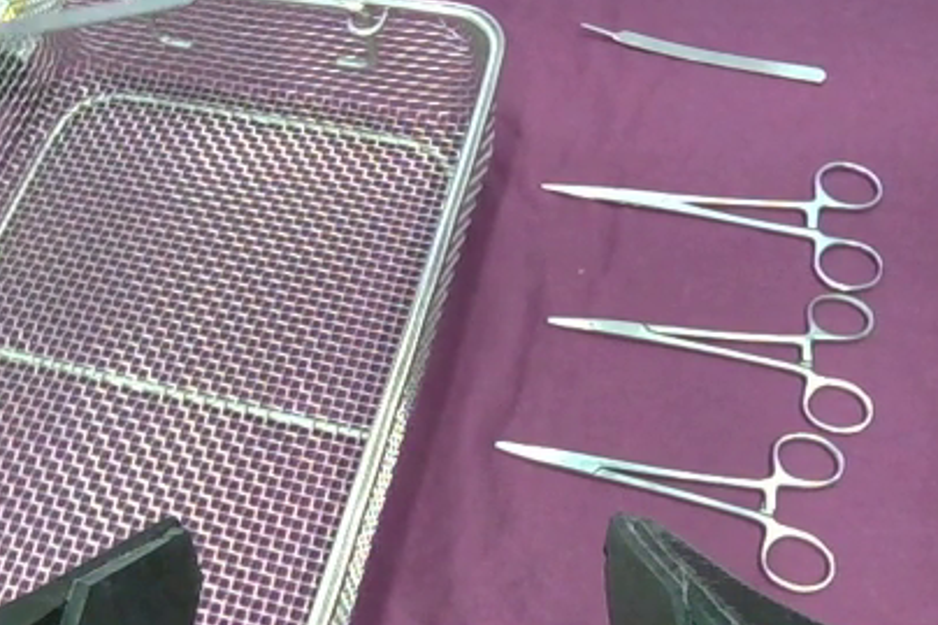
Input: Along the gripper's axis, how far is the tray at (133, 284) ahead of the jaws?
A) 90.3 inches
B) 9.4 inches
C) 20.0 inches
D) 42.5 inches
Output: B
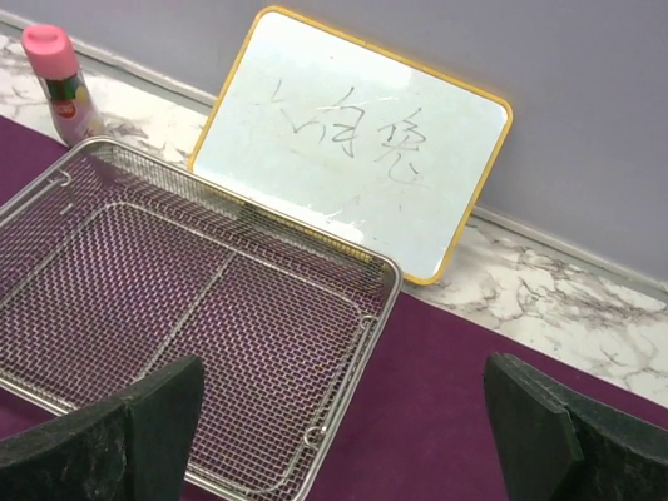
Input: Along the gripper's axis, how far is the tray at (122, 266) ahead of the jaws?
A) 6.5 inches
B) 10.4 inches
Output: B
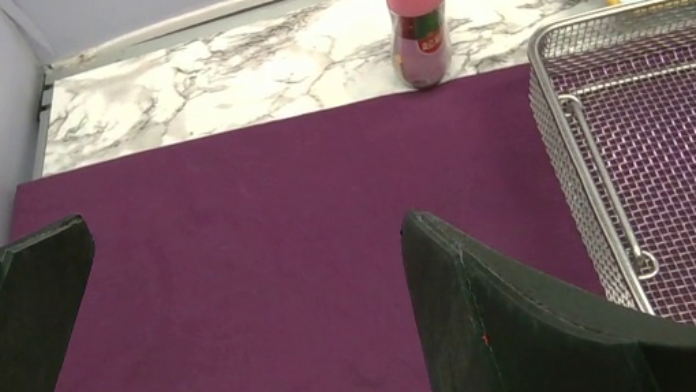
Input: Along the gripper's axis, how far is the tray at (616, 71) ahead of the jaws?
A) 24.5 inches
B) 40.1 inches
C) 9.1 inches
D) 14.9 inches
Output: C
